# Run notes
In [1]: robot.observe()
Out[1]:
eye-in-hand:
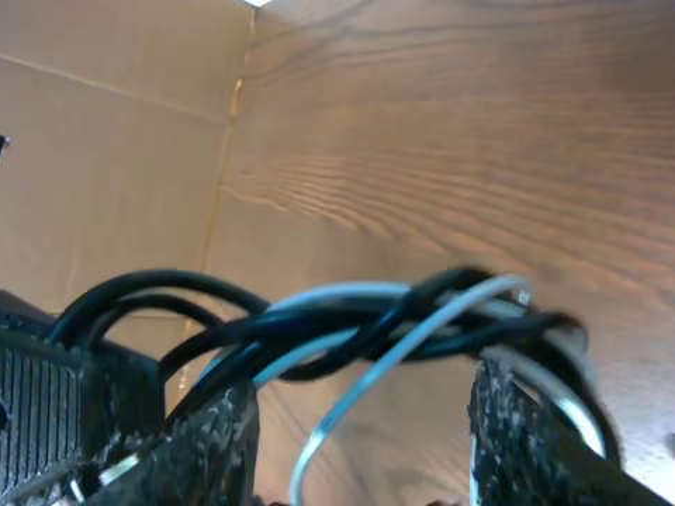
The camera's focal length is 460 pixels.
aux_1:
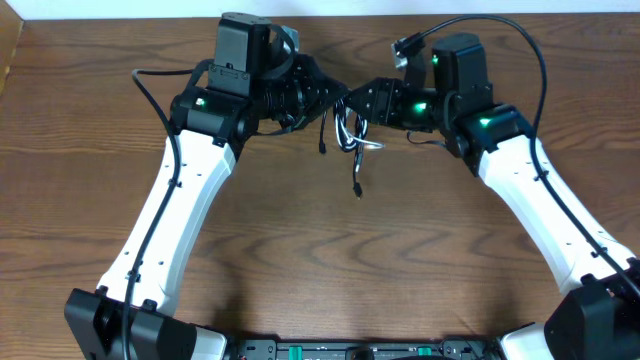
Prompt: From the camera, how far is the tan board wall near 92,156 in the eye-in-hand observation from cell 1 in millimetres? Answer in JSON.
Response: {"answer_mm": 751}

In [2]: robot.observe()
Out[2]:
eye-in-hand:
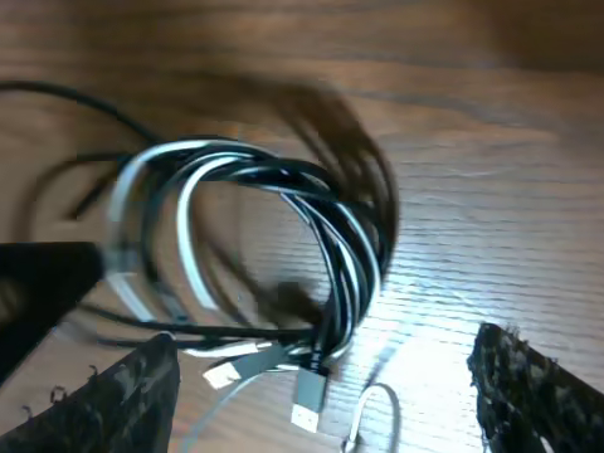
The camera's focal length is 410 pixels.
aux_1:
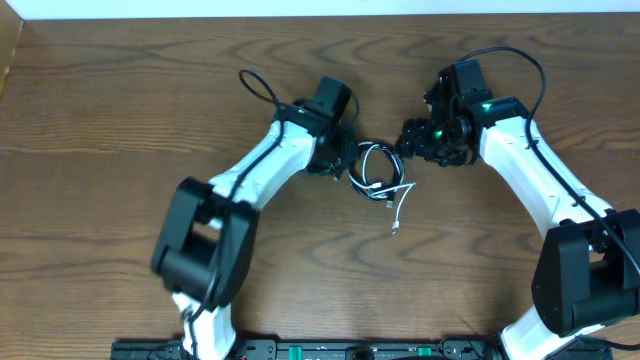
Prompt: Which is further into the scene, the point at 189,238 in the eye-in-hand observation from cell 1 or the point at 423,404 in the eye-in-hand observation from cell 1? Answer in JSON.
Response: {"answer": "point at 189,238 in the eye-in-hand observation from cell 1"}

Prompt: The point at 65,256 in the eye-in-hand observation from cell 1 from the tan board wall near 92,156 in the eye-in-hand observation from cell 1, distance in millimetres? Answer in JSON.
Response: {"answer_mm": 170}

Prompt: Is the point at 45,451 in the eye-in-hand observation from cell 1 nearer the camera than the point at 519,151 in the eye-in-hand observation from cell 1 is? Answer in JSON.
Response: {"answer": true}

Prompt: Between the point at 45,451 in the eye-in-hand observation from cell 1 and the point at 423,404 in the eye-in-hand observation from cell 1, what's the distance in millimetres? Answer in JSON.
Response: {"answer_mm": 363}

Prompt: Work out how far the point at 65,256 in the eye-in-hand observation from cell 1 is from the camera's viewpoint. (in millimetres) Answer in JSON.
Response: {"answer_mm": 761}

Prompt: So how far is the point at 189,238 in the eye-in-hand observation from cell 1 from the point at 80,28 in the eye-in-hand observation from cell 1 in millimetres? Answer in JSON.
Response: {"answer_mm": 372}

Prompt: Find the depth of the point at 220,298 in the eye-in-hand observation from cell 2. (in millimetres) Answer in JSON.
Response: {"answer_mm": 226}

